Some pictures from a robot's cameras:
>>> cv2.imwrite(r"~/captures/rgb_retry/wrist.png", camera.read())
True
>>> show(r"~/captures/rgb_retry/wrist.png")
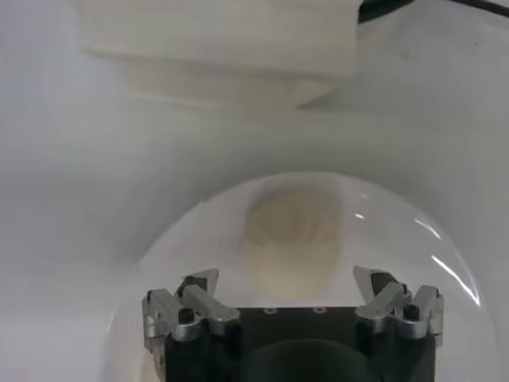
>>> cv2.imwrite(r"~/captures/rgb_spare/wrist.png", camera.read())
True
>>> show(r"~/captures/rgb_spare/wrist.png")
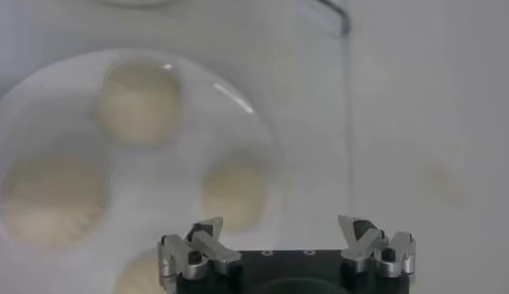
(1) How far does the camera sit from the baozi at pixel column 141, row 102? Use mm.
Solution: 343 mm.
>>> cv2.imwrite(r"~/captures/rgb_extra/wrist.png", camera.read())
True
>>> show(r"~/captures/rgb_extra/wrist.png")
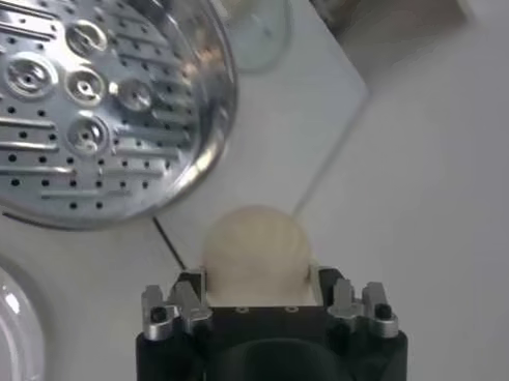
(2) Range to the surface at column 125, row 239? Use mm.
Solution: 492 mm.
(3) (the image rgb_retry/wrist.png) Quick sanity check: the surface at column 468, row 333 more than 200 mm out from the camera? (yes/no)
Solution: Yes.
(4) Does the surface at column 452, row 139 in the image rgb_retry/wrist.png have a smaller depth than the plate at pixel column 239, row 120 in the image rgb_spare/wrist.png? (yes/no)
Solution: Yes.
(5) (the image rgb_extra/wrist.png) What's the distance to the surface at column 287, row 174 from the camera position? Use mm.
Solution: 682 mm.
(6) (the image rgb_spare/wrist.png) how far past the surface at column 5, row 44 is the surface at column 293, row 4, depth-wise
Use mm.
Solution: 173 mm.
